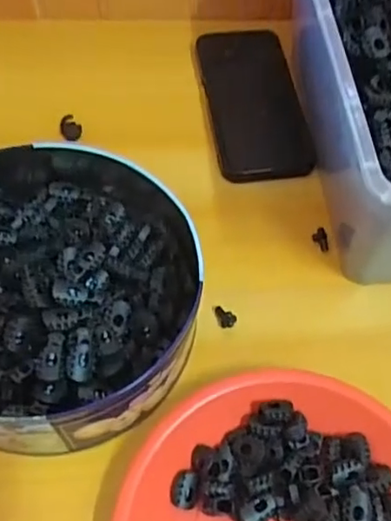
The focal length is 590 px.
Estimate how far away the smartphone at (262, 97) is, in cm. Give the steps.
Opposite edges: (237, 31), (270, 179)
Actual size across the view ≈ 13.3 cm
Apparent size = √((270 − 237)² + (179 − 31)²) = 152 px
Depth = focal length × actual size / apparent size = 590 × 13.3 / 152 = 51.6 cm
